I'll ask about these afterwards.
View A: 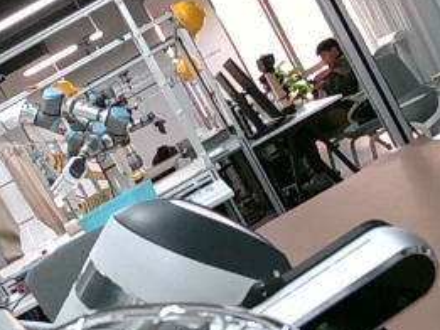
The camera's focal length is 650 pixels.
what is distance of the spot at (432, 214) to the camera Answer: About 89.6 centimetres
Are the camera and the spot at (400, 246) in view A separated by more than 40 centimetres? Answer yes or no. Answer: No
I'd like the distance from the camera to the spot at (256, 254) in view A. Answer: About 29.2 centimetres
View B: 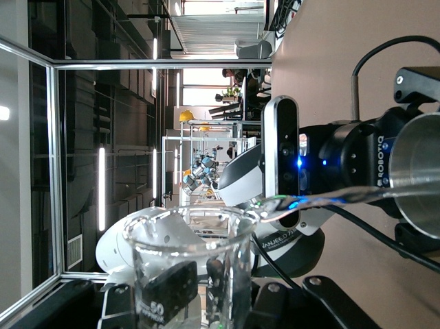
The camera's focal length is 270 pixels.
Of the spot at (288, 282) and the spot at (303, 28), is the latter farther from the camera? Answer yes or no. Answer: Yes
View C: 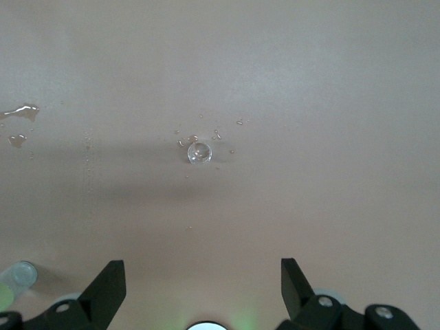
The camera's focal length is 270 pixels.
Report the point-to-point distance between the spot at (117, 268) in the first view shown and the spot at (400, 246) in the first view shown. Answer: About 14.6 centimetres
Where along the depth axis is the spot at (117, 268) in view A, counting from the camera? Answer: About 31.1 centimetres
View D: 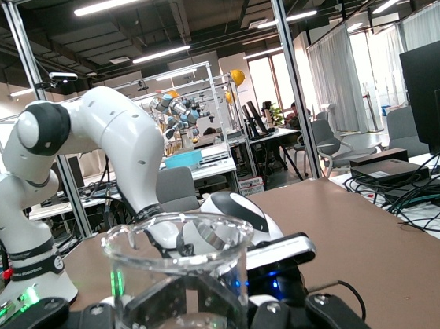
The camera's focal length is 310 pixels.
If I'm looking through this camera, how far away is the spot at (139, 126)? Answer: About 52.2 centimetres
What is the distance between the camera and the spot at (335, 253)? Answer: About 75.4 centimetres
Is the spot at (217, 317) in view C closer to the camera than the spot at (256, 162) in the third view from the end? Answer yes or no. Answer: No
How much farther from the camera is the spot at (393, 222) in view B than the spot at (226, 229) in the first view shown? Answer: 6.0 centimetres
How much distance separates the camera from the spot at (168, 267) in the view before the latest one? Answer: About 69.2 centimetres
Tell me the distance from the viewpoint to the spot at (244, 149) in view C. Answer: About 62.9 centimetres
